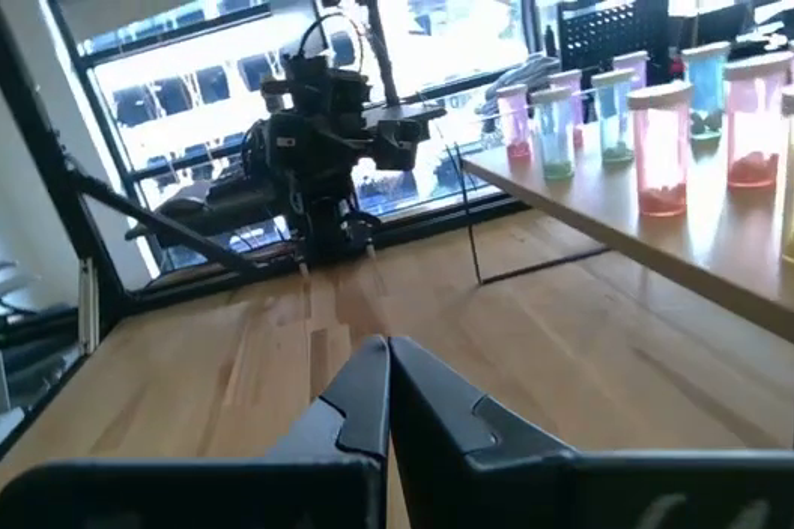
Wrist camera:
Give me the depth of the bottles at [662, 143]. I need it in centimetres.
23.7 cm.

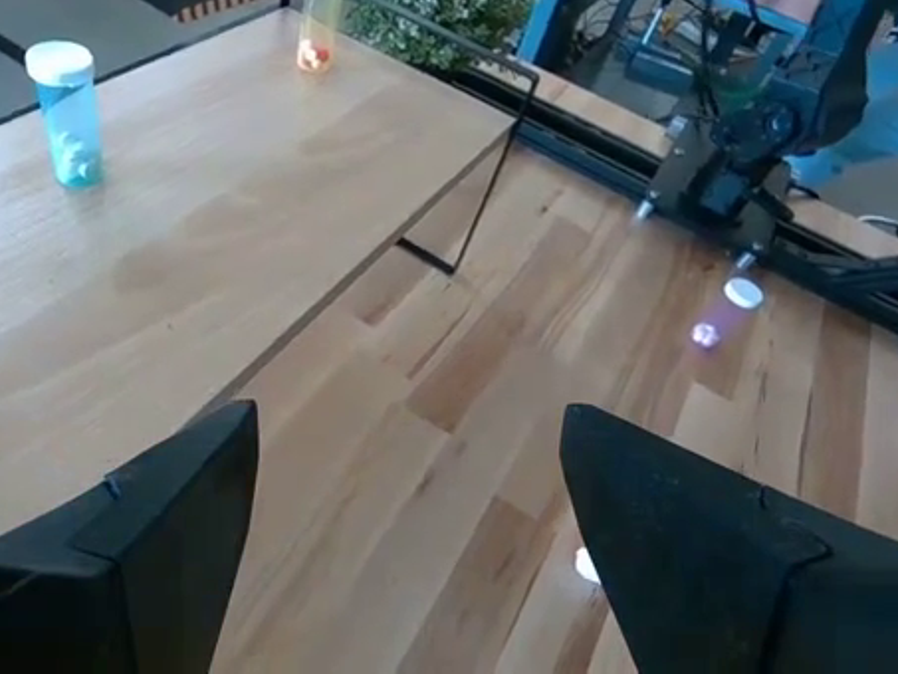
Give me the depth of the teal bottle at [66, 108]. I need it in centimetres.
28.3 cm.

